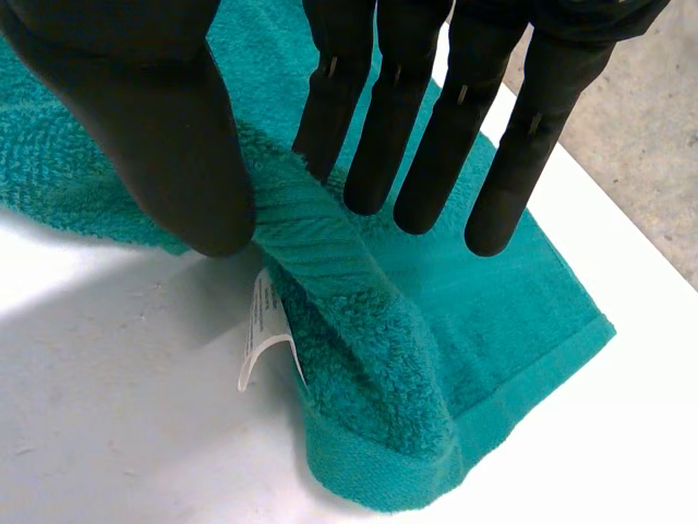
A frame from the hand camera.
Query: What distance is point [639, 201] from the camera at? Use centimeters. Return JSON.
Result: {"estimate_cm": 53.6}
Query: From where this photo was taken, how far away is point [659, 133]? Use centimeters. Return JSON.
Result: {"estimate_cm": 49.9}
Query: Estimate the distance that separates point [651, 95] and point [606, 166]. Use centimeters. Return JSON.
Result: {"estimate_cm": 9.0}
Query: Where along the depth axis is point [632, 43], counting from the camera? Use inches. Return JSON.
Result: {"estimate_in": 18.9}
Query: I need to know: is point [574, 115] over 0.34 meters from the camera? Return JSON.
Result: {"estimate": true}
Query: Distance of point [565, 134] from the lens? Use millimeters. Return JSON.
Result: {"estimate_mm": 558}
